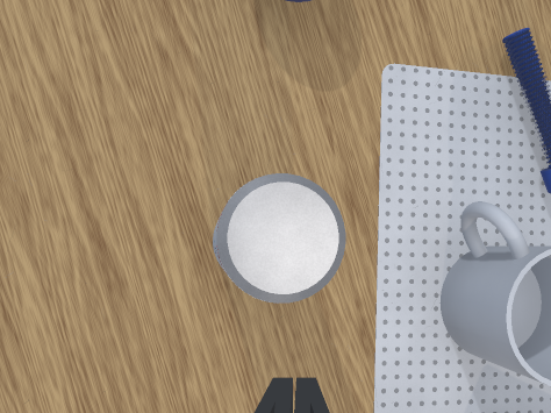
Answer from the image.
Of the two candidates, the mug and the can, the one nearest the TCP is the can.
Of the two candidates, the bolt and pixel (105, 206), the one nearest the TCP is pixel (105, 206).
